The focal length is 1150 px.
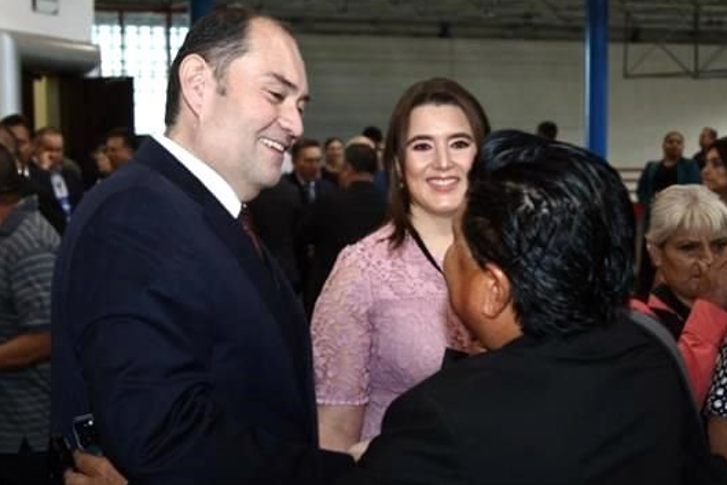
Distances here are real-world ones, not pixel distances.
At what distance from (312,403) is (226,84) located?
0.58 m

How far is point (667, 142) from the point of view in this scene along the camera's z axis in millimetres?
11851

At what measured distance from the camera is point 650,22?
3394 cm

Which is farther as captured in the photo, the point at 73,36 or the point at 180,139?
the point at 73,36

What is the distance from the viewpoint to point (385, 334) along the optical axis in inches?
108

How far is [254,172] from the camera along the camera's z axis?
6.60 feet

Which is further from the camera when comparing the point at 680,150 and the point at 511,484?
the point at 680,150

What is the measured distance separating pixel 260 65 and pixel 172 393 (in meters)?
0.63

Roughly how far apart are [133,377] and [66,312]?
0.26 metres

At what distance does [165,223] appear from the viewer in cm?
178

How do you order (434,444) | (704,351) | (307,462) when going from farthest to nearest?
1. (704,351)
2. (307,462)
3. (434,444)

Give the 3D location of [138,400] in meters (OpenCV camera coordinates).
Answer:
(-0.33, 0.23, 1.66)

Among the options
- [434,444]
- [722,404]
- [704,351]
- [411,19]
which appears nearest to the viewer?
[434,444]

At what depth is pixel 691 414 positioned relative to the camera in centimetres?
165

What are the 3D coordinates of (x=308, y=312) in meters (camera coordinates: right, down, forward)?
(-0.38, 0.48, 7.89)

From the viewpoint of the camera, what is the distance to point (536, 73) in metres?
32.8

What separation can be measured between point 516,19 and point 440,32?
248 cm

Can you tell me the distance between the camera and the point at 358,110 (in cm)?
3022

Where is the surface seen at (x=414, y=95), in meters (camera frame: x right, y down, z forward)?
(0.13, -0.38, 3.00)

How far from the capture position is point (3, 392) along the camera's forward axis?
133 inches

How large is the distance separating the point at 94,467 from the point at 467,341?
81 centimetres

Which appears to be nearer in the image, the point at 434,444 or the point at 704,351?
the point at 434,444

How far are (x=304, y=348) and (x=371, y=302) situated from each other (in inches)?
29.7
